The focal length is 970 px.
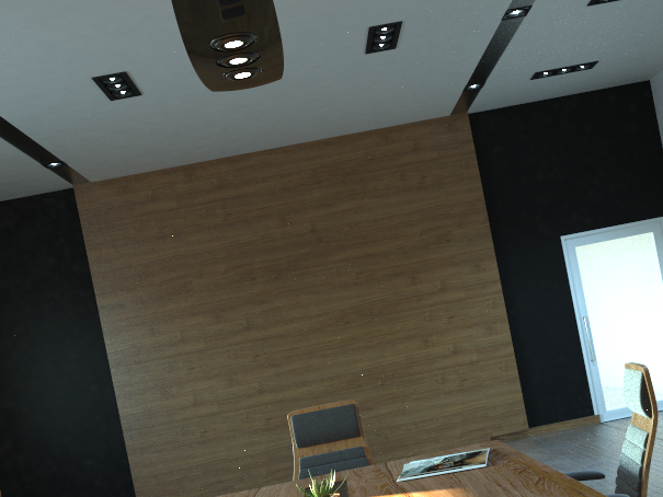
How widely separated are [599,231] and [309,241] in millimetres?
3283

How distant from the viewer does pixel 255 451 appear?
10600 mm

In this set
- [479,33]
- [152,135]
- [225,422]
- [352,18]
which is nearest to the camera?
[352,18]

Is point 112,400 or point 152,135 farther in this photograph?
point 112,400

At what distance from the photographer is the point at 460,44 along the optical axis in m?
8.35

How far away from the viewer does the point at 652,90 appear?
11146mm

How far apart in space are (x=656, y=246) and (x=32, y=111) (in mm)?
6861

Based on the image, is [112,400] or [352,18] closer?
[352,18]

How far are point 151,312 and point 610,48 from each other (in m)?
5.48

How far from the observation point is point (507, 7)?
761 centimetres

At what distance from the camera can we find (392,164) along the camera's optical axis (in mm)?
10948

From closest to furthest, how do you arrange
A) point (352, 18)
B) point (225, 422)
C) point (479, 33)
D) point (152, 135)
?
point (352, 18) < point (479, 33) < point (152, 135) < point (225, 422)

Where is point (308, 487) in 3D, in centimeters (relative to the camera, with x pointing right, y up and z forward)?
(-11, -112, 448)

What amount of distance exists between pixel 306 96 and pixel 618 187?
406cm

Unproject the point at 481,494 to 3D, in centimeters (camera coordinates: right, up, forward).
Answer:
(54, -88, 341)

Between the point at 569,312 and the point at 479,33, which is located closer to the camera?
the point at 479,33

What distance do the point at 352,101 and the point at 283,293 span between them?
2391mm

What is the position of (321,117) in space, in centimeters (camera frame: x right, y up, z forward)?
(-9, 130, 997)

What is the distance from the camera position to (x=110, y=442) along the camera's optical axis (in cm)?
1069

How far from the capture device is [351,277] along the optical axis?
426 inches

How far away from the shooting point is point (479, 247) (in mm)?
10859

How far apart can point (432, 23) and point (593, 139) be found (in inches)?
162

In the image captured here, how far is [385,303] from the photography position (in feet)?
35.4
